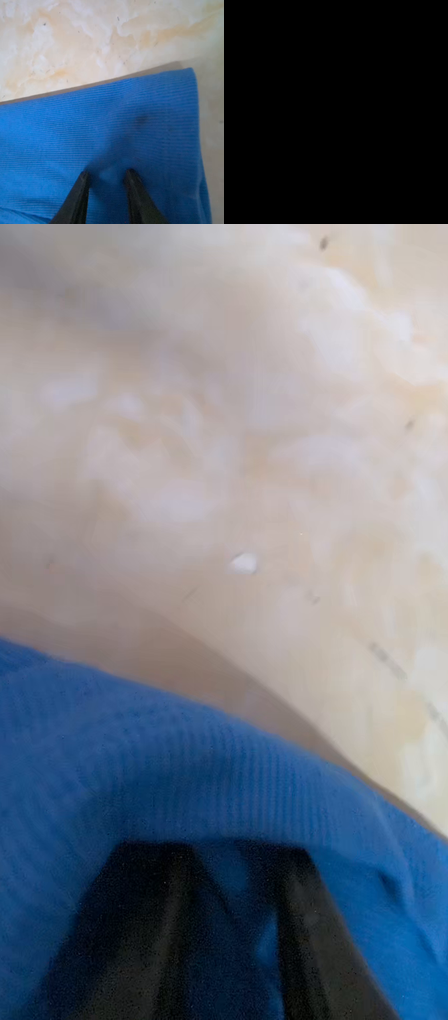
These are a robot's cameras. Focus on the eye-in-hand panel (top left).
Prompt: My hand camera: how far up or down to the ribbed cloth seen at [61, 135] from my aim?
[A] up: 2.3 cm [B] down: 2.3 cm
Response: A

Prompt: How much lateral travel brings the tool tip in line with the ribbed cloth seen at [61, 135]?
[A] left: 3.6 cm [B] right: 3.6 cm
Response: A

Prompt: What is the remaining forward travel for the fingers to reach the ribbed cloth seen at [61, 135]? In cm, please.
Response: 2.2 cm.

